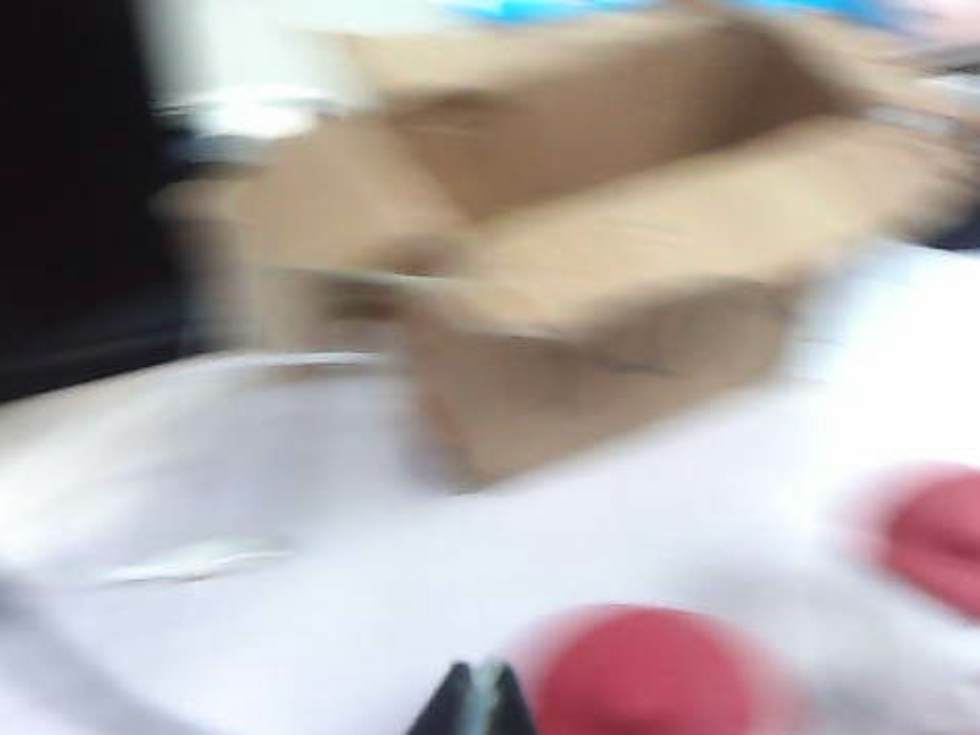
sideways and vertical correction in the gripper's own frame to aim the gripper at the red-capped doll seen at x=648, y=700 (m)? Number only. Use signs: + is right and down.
[+0.024, +0.091]
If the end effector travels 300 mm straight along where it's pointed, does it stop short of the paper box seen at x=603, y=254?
no
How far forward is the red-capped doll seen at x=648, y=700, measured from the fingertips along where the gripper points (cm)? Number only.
7.3
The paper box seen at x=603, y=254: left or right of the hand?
right
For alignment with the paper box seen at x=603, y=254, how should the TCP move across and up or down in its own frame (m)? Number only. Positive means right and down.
[+0.015, +0.046]
